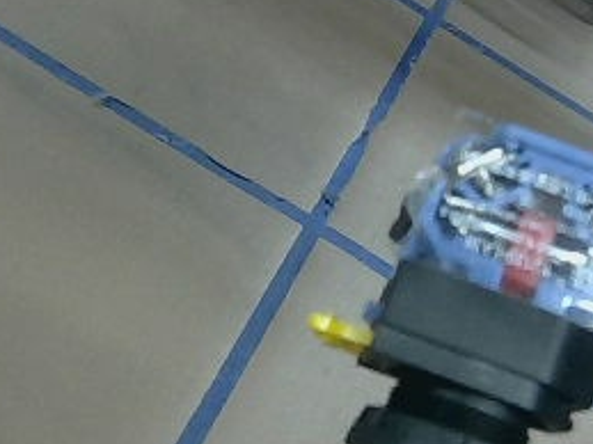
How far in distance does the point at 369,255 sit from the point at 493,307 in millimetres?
421

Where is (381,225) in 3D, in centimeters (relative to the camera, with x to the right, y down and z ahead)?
(4.7, 0.2, 58.8)

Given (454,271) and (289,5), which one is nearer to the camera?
(454,271)

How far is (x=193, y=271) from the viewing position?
515mm

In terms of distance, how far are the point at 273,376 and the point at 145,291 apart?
0.072 m

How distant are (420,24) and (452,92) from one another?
64 millimetres

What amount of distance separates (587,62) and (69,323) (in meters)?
0.470

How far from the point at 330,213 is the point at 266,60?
0.115 m

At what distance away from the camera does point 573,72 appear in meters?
0.766

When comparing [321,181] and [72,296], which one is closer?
[72,296]

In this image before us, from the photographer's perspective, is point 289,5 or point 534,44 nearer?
point 289,5

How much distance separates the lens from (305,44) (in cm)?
65.9

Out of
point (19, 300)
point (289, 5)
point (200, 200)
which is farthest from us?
point (289, 5)

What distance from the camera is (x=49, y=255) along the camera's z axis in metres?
0.486

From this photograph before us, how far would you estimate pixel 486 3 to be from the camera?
2.544 ft

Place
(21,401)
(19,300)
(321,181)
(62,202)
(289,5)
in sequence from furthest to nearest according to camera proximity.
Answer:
(289,5)
(321,181)
(62,202)
(19,300)
(21,401)

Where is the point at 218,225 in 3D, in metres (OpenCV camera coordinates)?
(-0.040, 0.002, 0.539)

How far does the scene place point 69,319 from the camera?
18.52 inches

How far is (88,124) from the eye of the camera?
0.546 metres

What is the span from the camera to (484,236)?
0.498 feet

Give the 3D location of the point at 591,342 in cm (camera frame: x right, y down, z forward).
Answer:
(4.1, 1.7, 14.7)

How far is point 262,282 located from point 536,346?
0.386 metres

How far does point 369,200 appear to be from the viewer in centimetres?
59.6
